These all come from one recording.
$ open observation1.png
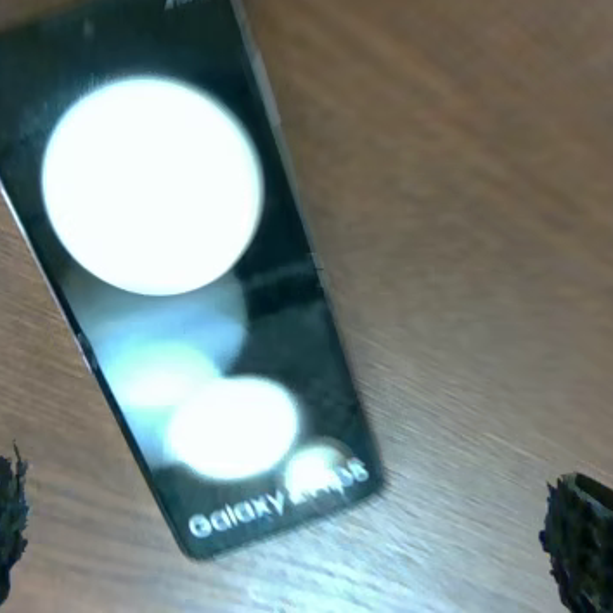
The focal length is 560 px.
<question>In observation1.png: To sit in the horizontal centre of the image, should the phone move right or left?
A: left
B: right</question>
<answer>B</answer>
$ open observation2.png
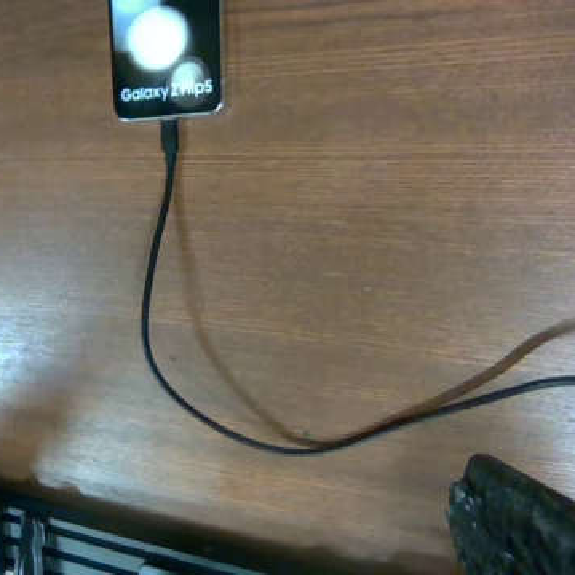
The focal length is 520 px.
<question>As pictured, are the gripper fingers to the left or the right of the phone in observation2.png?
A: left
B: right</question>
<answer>B</answer>
